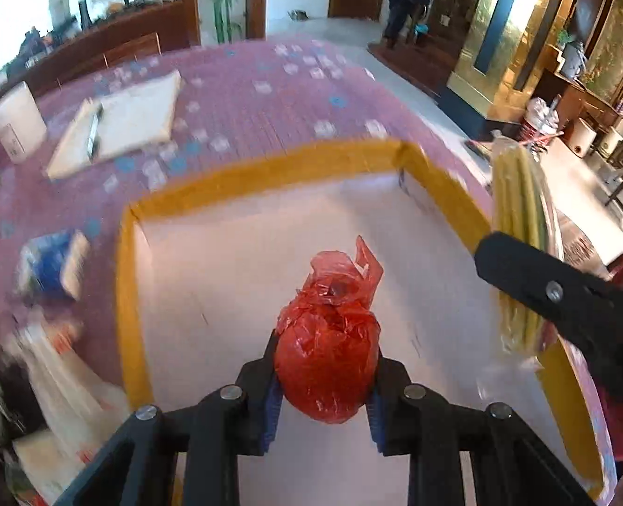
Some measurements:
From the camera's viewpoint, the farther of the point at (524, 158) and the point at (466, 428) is the point at (524, 158).
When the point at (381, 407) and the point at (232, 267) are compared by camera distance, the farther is the point at (232, 267).
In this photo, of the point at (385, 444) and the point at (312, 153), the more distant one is the point at (312, 153).
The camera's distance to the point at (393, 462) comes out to 125 mm.
